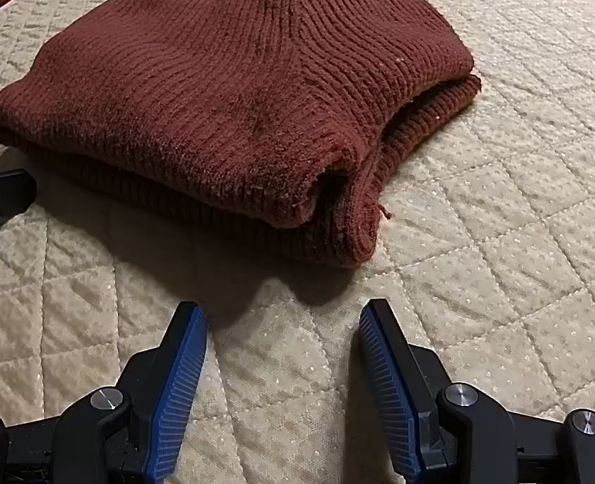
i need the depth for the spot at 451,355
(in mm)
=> It's roughly 116 mm from the lens.
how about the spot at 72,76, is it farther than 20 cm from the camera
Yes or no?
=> No.
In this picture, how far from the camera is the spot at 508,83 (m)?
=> 0.180 m, roughly.
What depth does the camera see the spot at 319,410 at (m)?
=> It's about 0.107 m away.
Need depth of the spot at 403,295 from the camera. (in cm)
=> It's 12.7 cm away.
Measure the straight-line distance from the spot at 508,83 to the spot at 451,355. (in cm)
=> It's about 13.5 cm.
